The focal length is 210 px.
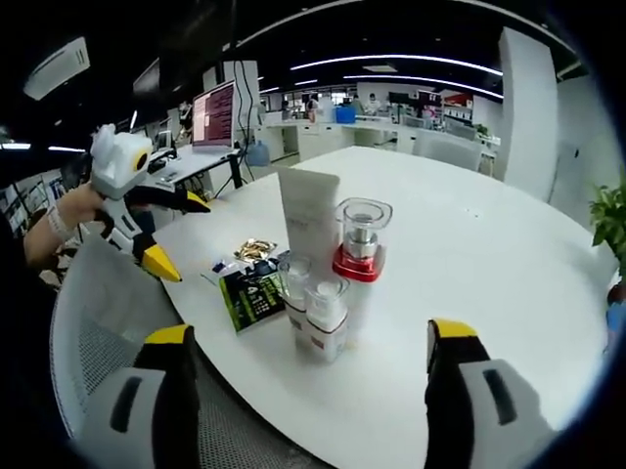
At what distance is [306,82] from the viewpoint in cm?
472.6

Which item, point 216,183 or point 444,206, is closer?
point 444,206

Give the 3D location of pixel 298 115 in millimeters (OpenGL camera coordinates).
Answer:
(-243, 2376, -3647)

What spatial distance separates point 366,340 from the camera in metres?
0.215

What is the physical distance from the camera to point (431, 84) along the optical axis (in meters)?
3.563

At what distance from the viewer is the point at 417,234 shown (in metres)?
0.380

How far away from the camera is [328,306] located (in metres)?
0.141

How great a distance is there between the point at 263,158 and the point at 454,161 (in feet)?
10.174

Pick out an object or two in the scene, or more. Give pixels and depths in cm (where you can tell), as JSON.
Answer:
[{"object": "red collar", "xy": [358, 267], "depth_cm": 14.4}, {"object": "potted plant", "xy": [611, 220]}, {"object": "tall white tube", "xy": [308, 220], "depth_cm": 16.1}, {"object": "gold sachet", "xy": [254, 248], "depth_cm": 37.9}, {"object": "monitor", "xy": [217, 115], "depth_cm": 55.4}, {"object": "green-black sachet", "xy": [253, 293], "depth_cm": 28.3}]

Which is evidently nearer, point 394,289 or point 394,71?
point 394,289

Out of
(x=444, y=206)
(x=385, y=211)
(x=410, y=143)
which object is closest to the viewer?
(x=385, y=211)

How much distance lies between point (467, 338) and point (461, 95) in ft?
19.634

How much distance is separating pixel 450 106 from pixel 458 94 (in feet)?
1.467

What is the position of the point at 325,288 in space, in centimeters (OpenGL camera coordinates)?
(1.0, -3.9, -14.2)

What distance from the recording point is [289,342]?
22.1 centimetres

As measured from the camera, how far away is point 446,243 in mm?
346

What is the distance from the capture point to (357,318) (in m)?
0.171

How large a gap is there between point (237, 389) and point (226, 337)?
7.4cm
